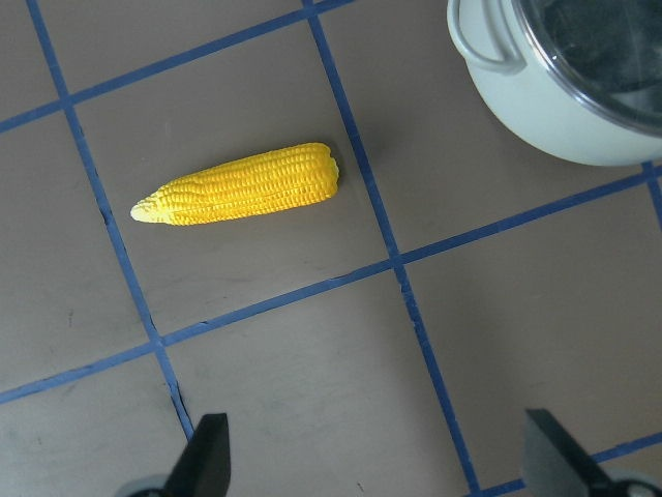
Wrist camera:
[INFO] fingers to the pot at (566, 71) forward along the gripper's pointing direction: 14.9 centimeters
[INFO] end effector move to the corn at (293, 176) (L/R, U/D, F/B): 4.6 centimeters to the left, then 9.3 centimeters up, then 24.5 centimeters forward
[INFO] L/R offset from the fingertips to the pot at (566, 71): 13.1 centimeters to the right
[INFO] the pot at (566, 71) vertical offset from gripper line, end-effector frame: 15.2 centimeters up
